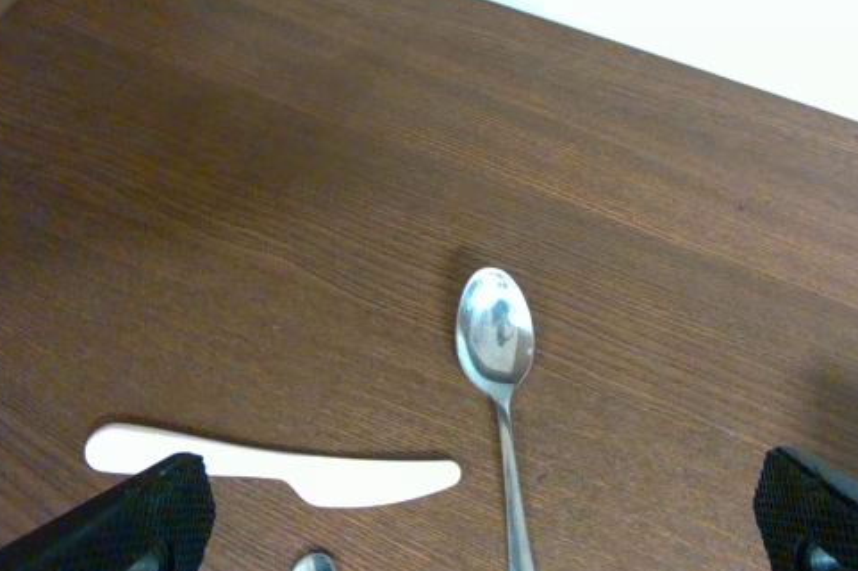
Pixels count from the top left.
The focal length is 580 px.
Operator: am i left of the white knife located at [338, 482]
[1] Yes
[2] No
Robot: [2]
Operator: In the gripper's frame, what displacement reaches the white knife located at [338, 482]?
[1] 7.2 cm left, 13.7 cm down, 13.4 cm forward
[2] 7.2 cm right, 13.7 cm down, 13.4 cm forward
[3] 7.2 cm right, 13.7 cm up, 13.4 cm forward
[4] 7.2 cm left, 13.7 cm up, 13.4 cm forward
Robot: [1]
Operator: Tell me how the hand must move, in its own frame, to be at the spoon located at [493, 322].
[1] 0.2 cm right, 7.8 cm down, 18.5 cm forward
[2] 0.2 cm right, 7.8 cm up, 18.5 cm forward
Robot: [1]
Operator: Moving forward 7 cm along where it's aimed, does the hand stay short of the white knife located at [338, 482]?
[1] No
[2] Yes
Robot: [2]
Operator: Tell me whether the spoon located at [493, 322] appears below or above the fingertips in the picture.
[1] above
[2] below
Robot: [1]
